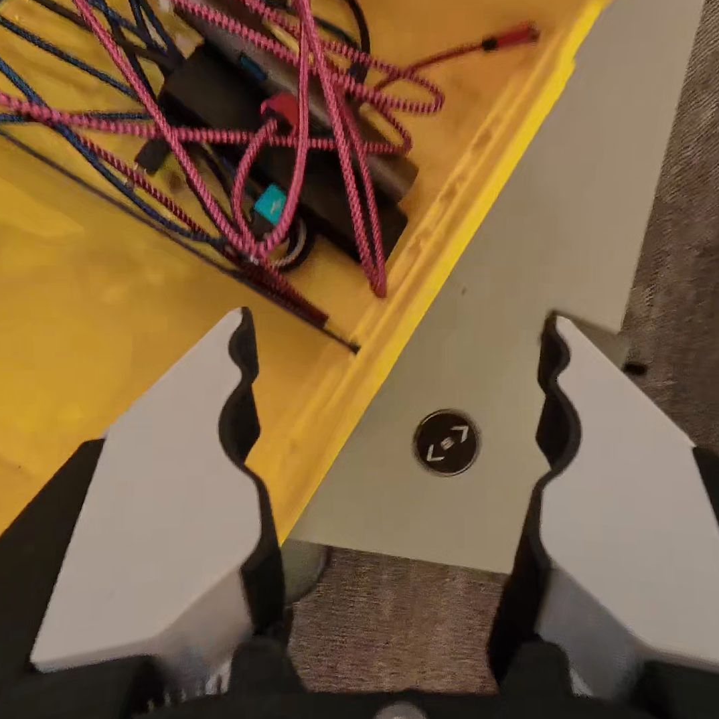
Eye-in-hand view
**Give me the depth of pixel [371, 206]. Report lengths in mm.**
212 millimetres

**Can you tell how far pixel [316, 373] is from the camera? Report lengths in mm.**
252 millimetres

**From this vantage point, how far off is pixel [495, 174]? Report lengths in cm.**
16.0 centimetres

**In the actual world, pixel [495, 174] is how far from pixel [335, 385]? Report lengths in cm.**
8.9 centimetres

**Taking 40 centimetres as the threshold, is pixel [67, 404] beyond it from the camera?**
No

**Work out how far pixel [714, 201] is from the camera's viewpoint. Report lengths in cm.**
95.7 centimetres

